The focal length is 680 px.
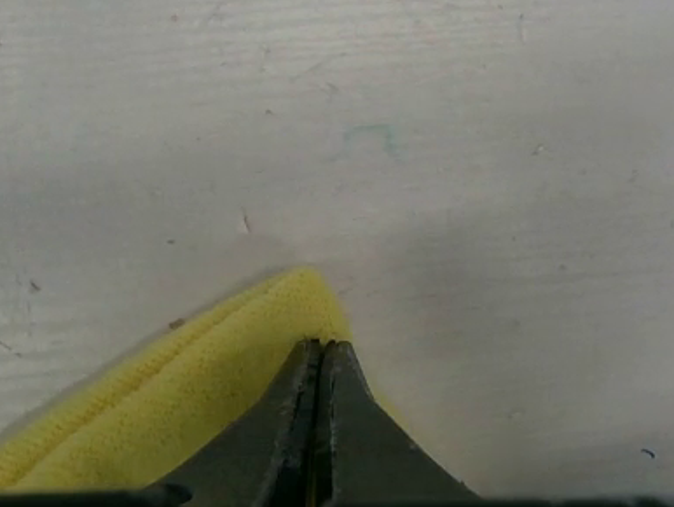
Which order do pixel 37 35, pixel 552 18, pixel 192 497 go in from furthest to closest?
pixel 552 18, pixel 37 35, pixel 192 497

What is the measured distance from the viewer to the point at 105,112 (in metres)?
0.155

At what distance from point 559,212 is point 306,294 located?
0.071m

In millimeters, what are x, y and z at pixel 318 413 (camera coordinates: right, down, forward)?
(-3, 24, 103)

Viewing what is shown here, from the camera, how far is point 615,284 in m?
0.187

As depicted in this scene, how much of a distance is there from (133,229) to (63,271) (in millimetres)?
19

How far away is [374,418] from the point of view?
0.099 m

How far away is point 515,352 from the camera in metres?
0.184

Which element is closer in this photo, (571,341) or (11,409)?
(11,409)

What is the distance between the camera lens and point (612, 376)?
0.191 metres

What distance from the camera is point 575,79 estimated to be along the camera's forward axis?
0.571 feet

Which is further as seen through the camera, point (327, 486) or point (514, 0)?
point (514, 0)

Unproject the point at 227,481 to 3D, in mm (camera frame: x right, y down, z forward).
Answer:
(-12, 26, 78)

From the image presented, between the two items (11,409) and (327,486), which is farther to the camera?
(11,409)

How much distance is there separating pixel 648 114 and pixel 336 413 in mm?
131

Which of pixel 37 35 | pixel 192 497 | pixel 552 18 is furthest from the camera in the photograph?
pixel 552 18

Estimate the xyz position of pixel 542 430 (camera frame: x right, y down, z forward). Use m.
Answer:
(0.058, 0.050, 0.190)

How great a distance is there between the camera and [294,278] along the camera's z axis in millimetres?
168

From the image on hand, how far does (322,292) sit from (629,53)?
10.3 cm

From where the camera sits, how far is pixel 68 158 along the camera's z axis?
156 millimetres

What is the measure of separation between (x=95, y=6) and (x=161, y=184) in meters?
0.042

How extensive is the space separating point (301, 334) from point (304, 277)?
0.015 m

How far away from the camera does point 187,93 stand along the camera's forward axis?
15.8cm
